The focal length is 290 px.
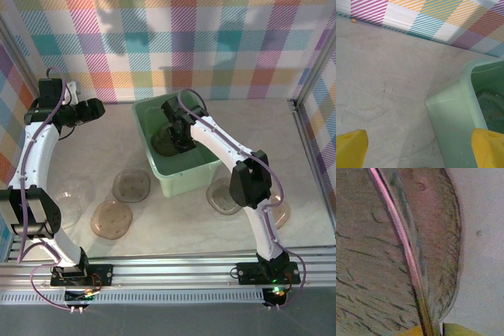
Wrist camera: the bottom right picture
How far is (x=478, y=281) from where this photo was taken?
0.668 ft

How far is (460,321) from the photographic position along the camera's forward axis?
0.737 ft

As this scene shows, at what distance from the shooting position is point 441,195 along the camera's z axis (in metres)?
0.184

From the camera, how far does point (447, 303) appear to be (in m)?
0.212

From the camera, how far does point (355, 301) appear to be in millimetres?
142

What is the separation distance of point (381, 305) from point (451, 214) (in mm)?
83

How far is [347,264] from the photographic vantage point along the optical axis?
0.437ft

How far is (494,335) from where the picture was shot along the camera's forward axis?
21.8 centimetres

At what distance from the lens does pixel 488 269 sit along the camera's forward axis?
197 millimetres

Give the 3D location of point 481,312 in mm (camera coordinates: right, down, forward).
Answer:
(45, 45, 214)

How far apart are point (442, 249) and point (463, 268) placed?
0.022 meters

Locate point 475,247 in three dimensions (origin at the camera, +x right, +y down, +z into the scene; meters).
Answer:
(0.038, -0.003, 0.194)

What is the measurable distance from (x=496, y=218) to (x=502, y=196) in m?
0.014

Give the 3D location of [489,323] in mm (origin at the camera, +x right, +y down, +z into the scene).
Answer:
(52, 53, 215)

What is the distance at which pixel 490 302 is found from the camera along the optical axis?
0.207 metres

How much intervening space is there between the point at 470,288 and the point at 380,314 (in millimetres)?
90

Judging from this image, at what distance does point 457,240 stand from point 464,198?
0.030 m
